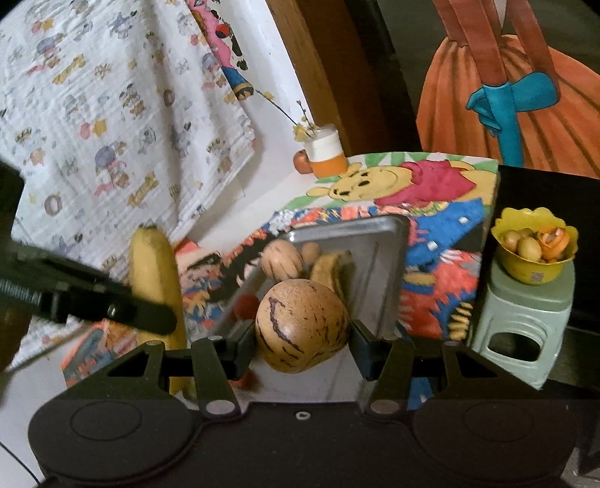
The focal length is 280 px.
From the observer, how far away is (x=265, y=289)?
350 millimetres

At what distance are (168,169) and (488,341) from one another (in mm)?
827

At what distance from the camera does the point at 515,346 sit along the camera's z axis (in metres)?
0.53

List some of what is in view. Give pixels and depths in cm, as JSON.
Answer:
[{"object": "red fruit", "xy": [246, 305], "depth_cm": 30.2}, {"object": "striped melon", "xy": [302, 324], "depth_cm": 11.6}]

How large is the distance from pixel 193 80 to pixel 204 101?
0.178 ft

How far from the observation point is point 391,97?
0.66 metres

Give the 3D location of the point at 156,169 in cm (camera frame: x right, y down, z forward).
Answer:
(-26.1, -15.9, 43.2)

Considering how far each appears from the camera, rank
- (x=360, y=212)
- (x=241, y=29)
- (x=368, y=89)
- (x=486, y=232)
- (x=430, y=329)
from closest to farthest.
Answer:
(x=430, y=329) < (x=486, y=232) < (x=360, y=212) < (x=241, y=29) < (x=368, y=89)

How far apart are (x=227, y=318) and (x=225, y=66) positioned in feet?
1.75

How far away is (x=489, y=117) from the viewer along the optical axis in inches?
19.93

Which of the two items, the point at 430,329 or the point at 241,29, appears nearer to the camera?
the point at 430,329

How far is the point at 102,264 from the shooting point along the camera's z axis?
393 mm

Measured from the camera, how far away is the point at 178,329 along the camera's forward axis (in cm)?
15.6

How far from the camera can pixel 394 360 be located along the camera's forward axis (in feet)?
0.25

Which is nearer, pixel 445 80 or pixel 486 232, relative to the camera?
pixel 486 232

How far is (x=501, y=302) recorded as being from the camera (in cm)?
50.2

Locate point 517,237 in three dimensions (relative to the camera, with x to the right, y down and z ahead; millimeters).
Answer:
(458, -45, 469)

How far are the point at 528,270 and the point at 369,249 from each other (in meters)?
0.38
